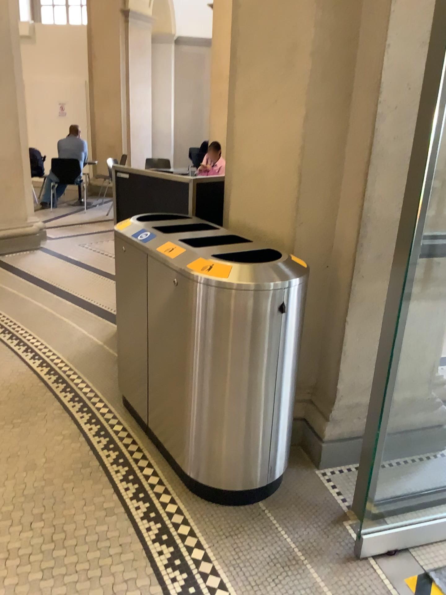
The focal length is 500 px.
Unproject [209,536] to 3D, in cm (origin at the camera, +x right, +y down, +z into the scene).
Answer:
(-6, 92, 190)

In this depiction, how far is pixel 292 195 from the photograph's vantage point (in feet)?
7.13

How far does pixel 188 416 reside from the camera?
78.3 inches

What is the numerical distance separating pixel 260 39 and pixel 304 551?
2128 mm

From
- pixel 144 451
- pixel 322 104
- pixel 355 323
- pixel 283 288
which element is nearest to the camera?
pixel 283 288

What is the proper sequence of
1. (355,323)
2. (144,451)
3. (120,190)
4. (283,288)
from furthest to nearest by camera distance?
(120,190), (144,451), (355,323), (283,288)

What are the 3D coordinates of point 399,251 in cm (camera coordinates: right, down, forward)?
(59, -15, 166)

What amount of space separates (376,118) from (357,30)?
0.36 metres

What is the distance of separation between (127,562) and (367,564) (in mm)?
868

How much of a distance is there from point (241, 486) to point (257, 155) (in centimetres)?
147

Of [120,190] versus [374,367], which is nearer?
[374,367]

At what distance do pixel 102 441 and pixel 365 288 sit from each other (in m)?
1.44

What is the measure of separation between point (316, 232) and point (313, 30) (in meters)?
0.80

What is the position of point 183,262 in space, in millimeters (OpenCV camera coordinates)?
(-153, -125, 1872)

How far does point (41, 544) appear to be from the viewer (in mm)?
1839

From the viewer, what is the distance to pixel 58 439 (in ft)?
7.94

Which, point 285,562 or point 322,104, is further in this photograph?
point 322,104

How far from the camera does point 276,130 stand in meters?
2.20

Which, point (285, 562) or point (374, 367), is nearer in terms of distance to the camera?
point (285, 562)

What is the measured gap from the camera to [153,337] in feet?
7.07

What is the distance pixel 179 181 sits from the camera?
2906mm

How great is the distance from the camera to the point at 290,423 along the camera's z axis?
242 cm

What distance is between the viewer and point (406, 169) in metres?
1.94
